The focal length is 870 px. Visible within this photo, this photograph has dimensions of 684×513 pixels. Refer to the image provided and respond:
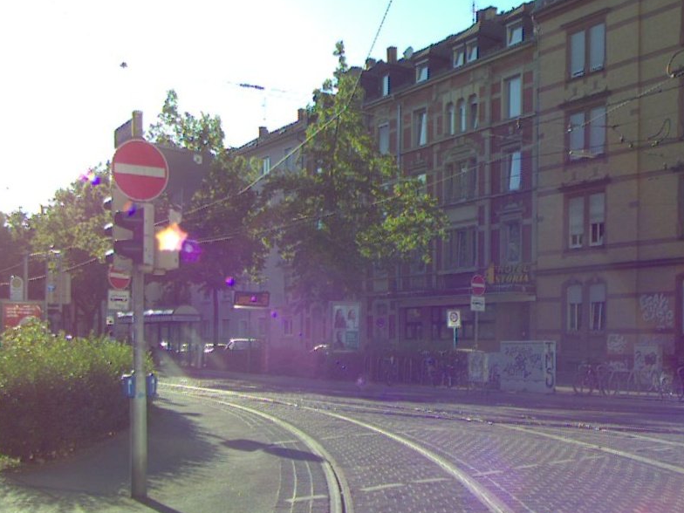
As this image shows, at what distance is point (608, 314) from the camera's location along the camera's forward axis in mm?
37556

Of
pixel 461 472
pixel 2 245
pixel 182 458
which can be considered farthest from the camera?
pixel 2 245

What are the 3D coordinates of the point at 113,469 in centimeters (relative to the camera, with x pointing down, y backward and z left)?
(237, -974, 264)

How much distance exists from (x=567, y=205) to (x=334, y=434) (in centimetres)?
2946

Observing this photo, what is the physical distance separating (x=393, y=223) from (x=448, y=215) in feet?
9.50

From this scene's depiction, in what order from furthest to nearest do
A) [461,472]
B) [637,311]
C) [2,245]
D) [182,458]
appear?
[2,245], [637,311], [182,458], [461,472]

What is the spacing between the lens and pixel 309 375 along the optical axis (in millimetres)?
32082

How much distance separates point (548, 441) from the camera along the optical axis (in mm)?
11950

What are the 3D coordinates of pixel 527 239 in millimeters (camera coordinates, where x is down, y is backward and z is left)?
(-722, -41947, -8845)

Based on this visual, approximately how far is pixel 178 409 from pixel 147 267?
3115 centimetres

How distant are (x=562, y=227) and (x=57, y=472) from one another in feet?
109

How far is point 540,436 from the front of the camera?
12.6 metres

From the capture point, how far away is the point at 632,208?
121ft

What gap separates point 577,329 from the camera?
39.0 m

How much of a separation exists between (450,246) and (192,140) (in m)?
38.3

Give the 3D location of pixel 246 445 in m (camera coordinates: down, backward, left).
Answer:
(2.54, -11.88, 1.34)

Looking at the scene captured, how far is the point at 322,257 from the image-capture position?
124 feet

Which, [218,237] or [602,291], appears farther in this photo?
[218,237]

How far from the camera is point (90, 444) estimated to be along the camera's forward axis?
12040mm

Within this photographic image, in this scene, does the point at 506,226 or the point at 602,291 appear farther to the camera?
the point at 506,226

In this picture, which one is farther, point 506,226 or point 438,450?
point 506,226

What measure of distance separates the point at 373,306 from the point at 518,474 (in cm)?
4311

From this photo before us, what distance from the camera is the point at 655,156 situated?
3721 cm
